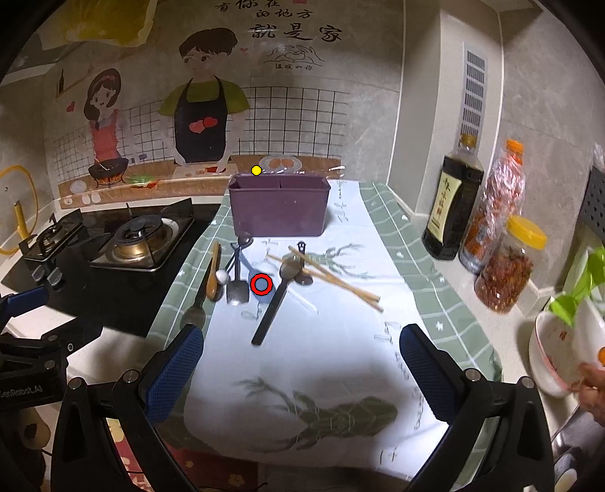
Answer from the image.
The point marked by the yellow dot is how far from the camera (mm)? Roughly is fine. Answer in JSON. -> {"estimate_mm": 616}
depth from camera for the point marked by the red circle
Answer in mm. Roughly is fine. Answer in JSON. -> {"estimate_mm": 337}
